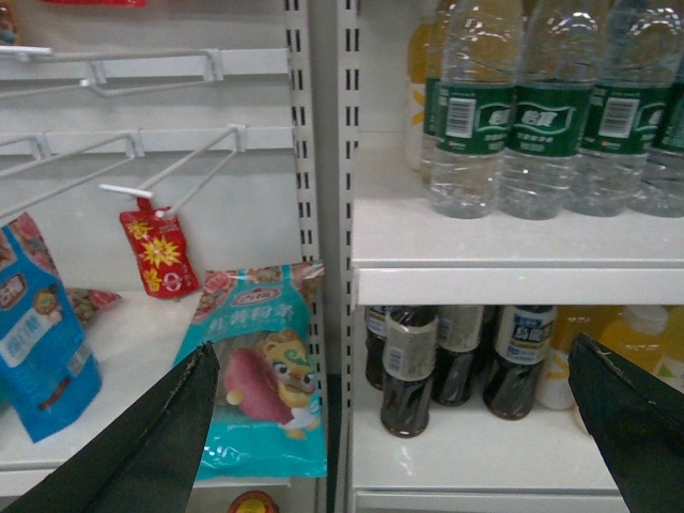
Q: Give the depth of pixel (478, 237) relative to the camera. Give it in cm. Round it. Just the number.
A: 37
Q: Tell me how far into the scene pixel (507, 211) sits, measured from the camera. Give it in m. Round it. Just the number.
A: 0.41
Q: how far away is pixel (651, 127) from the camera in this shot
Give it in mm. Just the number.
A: 361
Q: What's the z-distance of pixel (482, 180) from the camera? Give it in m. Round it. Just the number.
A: 0.39
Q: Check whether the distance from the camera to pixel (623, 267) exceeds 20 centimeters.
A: Yes
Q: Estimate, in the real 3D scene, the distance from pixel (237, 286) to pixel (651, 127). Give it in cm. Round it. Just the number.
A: 58
